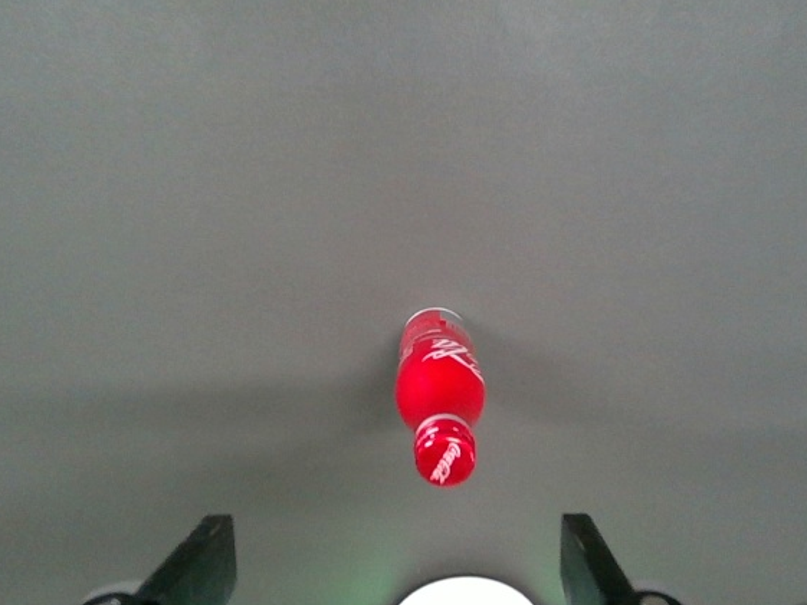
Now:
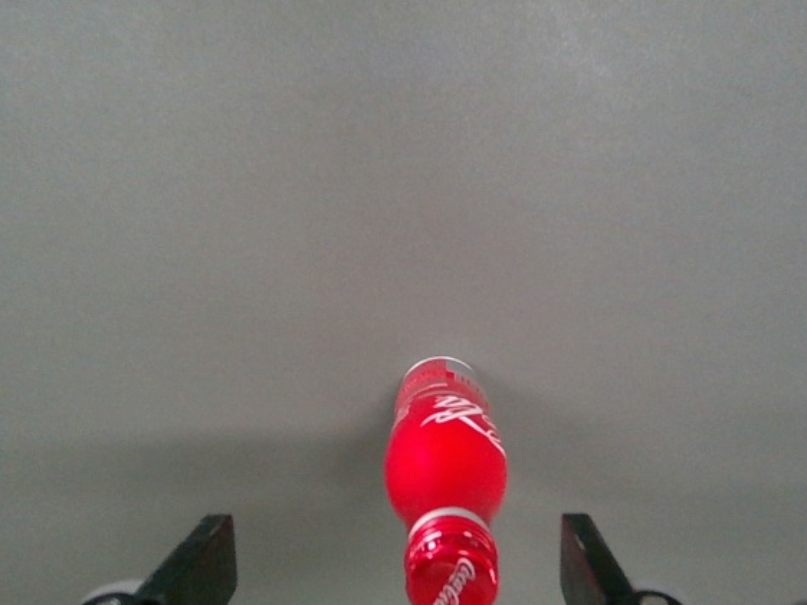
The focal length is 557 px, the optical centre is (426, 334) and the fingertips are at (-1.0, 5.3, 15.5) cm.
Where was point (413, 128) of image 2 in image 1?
[412, 122]
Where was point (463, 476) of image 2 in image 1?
[453, 394]
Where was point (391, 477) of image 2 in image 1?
[401, 396]
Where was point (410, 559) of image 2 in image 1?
[418, 445]
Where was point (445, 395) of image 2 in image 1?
[439, 339]
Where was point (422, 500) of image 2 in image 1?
[424, 410]
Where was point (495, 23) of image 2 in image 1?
[479, 34]
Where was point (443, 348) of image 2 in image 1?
[437, 301]
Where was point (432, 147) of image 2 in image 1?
[428, 137]
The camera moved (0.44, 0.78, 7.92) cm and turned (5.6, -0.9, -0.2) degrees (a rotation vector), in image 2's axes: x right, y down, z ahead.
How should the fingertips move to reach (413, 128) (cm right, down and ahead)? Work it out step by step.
In image 1: (412, 122)
Lens distortion: small
With the camera's turn undone = (412, 122) rotated by (-5.6, 0.9, 0.2) degrees = (422, 182)
Shift in y = 182 − 128 = 54 px
Pixels from centre = 182 − 334 = -152 px
Depth = (focal length × move down − pixels from centre × move ahead) ÷ shift = (557 × 0.78 − (-152) × 7.92) ÷ 54 = (434.46 − (-1203.84)) ÷ 54 = 1638.3 ÷ 54 = 30.3 cm
Right of the camera = (x − centre x) × depth ÷ focal length = (413 − 426) × 30.3 ÷ 557 = -0.7 cm
Down from the camera = (y − centre y) × depth ÷ focal length = (128 − 334) × 30.3 ÷ 557 = -11.2 cm
Offset = (right, down, depth) − fingertips = (-0.7, -11.2, 30.3) − (-1.0, 5.3, 15.5) = (0.3, -16.5, 14.8) cm
If I closed now, would that point be between the fingertips? no
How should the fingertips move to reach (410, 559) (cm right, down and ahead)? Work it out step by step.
In image 1: (418, 445)
Lens distortion: small
With the camera's turn undone = (418, 445) rotated by (-5.6, 0.9, 0.2) degrees = (426, 503)
Shift in y = 503 − 559 = -56 px
Pixels from centre = 503 − 334 = 169 px
Depth = (focal length × move down − pixels from centre × move ahead) ÷ shift = (557 × 0.78 − 169 × 7.92) ÷ (-56) = (434.46 − 1338.48) ÷ (-56) = -904.02 ÷ (-56) = 16.1 cm
Right of the camera = (x − centre x) × depth ÷ focal length = (410 − 426) × 16.1 ÷ 557 = -0.5 cm
Down from the camera = (y − centre y) × depth ÷ focal length = (559 − 334) × 16.1 ÷ 557 = 6.5 cm
Offset = (right, down, depth) − fingertips = (-0.5, 6.5, 16.1) − (-1.0, 5.3, 15.5) = (0.5, 1.2, 0.6) cm
If I closed now, would that point be between the fingertips? maybe
